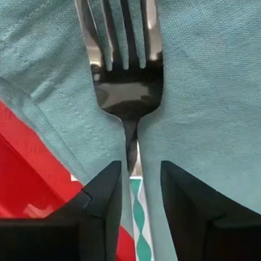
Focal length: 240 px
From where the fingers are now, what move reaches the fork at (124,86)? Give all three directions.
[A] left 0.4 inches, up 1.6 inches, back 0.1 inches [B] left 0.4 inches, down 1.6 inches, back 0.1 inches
A
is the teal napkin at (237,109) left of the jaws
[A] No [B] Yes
A
